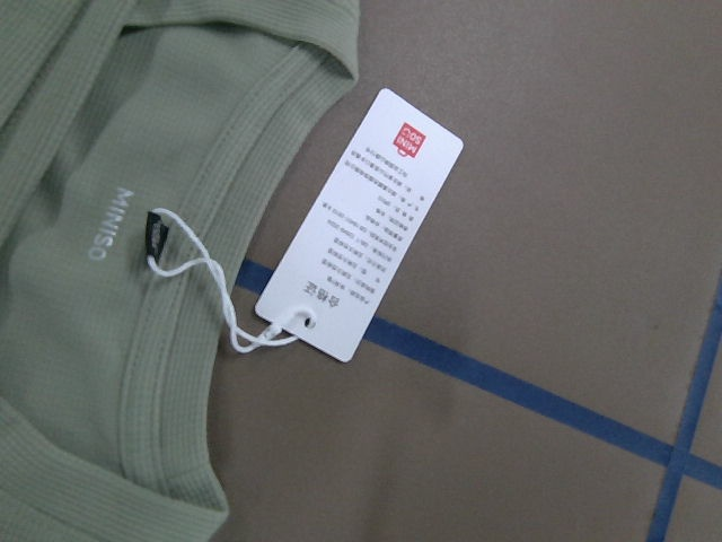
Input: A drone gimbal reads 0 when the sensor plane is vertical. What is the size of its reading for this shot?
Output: approximately 71°
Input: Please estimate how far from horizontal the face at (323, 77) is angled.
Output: approximately 4°
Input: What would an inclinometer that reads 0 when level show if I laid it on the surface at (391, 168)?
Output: approximately 1°
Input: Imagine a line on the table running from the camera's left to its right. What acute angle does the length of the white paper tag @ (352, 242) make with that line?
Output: approximately 60°
